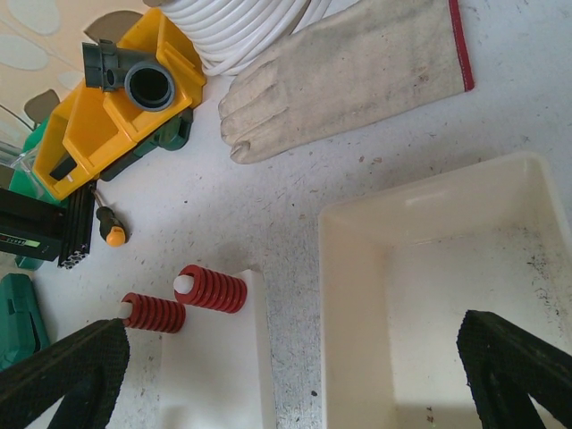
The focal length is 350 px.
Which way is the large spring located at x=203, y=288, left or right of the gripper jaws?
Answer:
left
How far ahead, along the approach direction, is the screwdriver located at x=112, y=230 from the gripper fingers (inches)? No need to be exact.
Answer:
13 in
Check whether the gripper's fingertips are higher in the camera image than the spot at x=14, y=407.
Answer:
yes
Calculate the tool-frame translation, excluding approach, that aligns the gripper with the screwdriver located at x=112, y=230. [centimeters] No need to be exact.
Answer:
left: 23 cm, down: 15 cm
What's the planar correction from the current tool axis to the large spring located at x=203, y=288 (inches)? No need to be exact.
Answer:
left: 2 in, down: 4 in
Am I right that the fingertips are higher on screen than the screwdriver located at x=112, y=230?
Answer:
no
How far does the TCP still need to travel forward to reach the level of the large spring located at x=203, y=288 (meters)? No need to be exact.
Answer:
0.13 m
